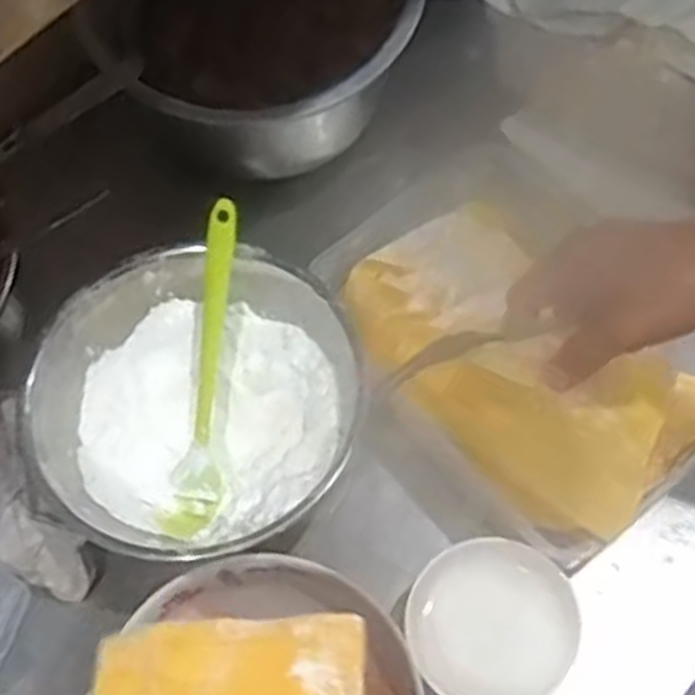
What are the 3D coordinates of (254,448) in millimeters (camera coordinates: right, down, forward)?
(-57, 62, 595)

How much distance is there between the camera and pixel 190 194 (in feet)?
2.333

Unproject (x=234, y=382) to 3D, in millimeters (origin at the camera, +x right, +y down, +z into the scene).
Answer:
(-70, 22, 605)

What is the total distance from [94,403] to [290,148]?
22.9 centimetres

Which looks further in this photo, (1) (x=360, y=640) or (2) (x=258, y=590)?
(2) (x=258, y=590)

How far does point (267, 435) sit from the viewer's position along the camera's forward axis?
0.595 meters

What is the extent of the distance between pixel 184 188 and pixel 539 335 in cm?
32.6

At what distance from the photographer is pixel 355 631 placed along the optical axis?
420 mm

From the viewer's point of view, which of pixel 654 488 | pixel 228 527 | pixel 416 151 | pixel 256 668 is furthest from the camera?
pixel 416 151

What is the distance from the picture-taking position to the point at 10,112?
611 mm

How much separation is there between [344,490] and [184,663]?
184mm

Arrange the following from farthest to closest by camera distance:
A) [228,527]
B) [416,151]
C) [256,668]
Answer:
1. [416,151]
2. [228,527]
3. [256,668]

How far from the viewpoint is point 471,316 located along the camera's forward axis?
58.0 centimetres

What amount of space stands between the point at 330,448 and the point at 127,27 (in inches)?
11.42

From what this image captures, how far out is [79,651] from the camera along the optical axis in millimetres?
562

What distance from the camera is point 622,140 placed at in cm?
60.0

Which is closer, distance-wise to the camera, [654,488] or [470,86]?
[654,488]

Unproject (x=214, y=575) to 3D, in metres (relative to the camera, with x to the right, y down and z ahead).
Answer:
(-0.073, 0.124, 0.523)

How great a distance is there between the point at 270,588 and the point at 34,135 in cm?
30.1

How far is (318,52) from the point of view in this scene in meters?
0.633

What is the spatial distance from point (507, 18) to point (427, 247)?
14.2 cm

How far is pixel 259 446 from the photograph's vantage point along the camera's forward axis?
595 millimetres
